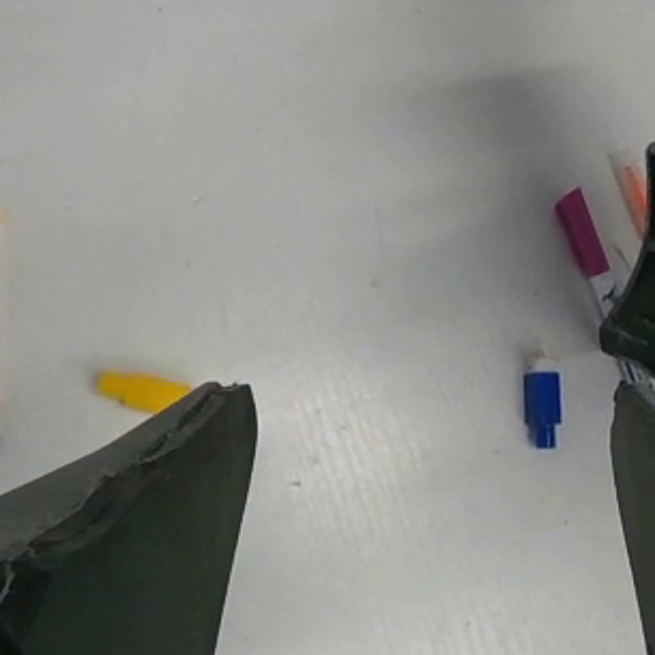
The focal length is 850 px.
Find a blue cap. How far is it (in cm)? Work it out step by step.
Location: (544, 379)
Opposite edges: (543, 359), (543, 447)
Size in pixels = 447 - 359 = 88 px
Actual size: about 3.8 cm
Distance = focal length * actual size / size in pixels = 850 * 3.8 / 88 = 36.7 cm
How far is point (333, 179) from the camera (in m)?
0.36
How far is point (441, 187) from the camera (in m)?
0.38
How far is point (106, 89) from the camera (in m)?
0.34
